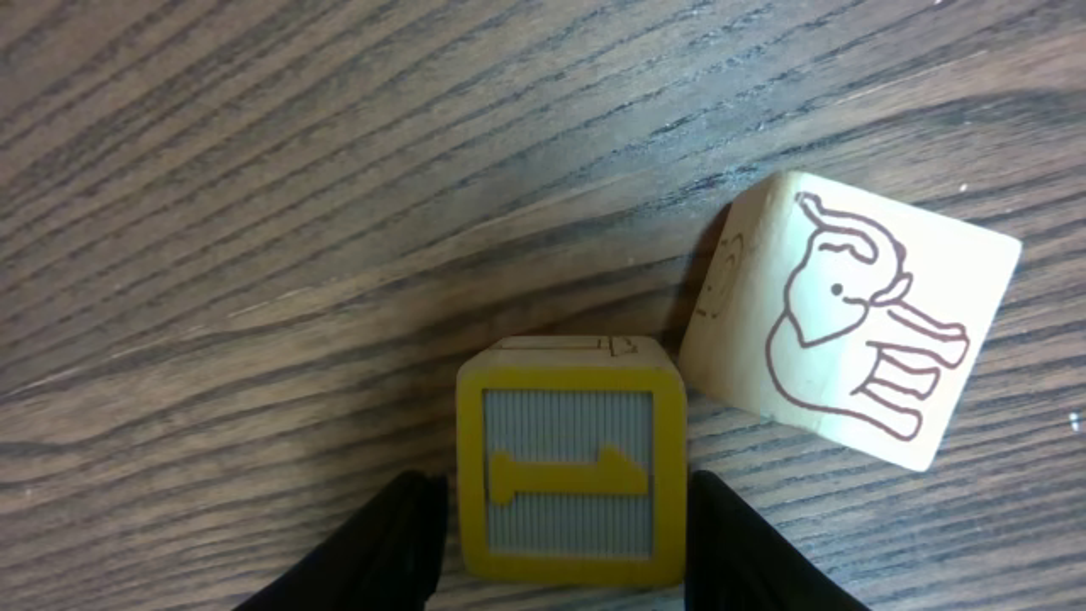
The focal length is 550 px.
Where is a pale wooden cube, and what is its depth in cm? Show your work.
Position in the image: (854, 289)
Edges: (805, 428), (886, 199)
Apparent span = √((886 − 805)² + (428 − 199)²) = 243 px
True span ≈ 2.9 cm
Depth = focal length × true span / apparent span = 550 × 2.9 / 243 = 6.6 cm
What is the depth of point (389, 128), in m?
0.10
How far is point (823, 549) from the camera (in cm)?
9.8
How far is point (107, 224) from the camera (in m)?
0.11
